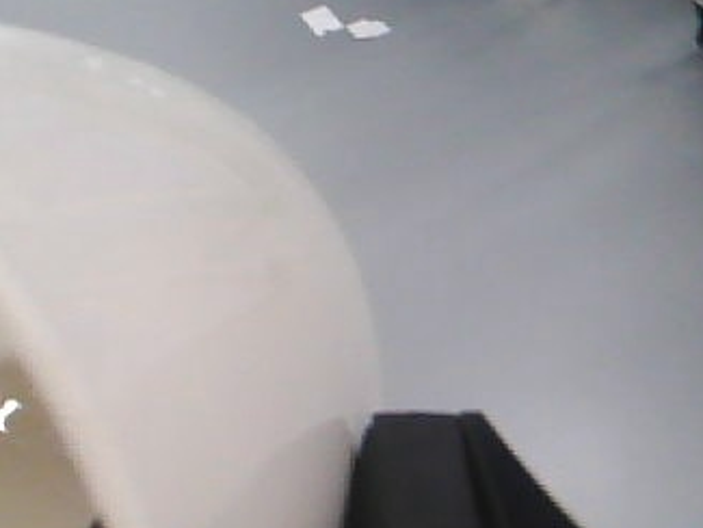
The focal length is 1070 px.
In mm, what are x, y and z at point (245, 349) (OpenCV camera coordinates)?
(-12, 9, 120)

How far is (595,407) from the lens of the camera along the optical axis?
1247 millimetres

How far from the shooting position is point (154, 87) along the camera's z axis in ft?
0.51

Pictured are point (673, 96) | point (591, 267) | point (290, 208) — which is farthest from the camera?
point (673, 96)

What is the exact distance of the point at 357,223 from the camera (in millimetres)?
1437

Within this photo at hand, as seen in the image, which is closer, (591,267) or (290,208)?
(290,208)

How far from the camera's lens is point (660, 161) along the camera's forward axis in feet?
4.80

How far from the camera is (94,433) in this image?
0.09 m

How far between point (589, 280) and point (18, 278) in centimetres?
130.3

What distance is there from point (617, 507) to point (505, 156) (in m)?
0.52

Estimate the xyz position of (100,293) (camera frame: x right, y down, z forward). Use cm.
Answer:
(-2.4, 0.3, 10.5)

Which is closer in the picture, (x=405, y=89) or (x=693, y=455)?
(x=693, y=455)

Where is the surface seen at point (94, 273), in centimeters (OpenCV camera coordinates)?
(-2.5, 0.1, 10.6)

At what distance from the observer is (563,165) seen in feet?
4.84

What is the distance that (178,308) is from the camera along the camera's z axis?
11.6 centimetres

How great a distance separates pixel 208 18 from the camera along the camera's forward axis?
5.638ft

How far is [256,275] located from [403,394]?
1156 millimetres

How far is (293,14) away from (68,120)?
1629 mm

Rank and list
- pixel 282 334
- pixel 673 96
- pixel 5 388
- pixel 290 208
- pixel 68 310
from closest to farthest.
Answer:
pixel 68 310 → pixel 282 334 → pixel 290 208 → pixel 5 388 → pixel 673 96

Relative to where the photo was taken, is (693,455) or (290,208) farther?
(693,455)

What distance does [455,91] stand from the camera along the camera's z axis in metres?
1.58

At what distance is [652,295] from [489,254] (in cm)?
20.3

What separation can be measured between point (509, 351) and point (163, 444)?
1224mm
